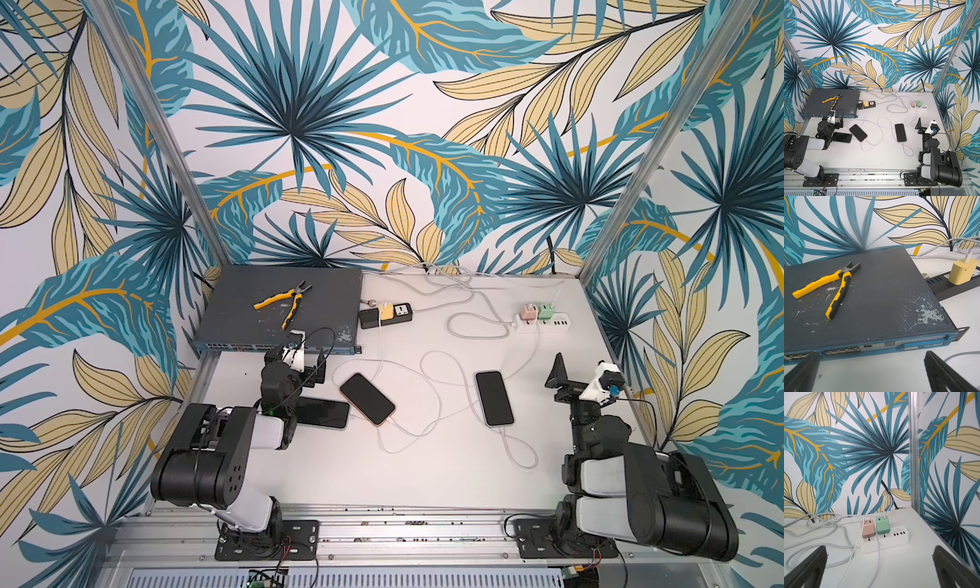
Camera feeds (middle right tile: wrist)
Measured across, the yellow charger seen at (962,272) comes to forty-seven millimetres.
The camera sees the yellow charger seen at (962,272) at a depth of two hundred twenty-five millimetres.
